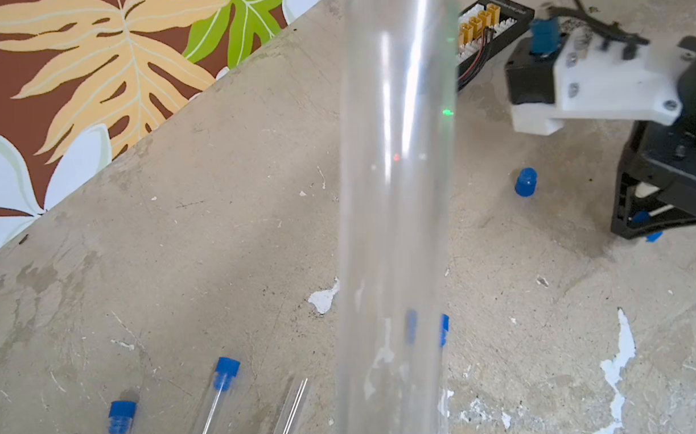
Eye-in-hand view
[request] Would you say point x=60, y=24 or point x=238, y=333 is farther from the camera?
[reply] Point x=60, y=24
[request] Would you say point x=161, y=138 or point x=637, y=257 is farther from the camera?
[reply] Point x=161, y=138
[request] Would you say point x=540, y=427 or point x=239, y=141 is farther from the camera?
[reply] Point x=239, y=141
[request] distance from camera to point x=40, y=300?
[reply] 37.4cm
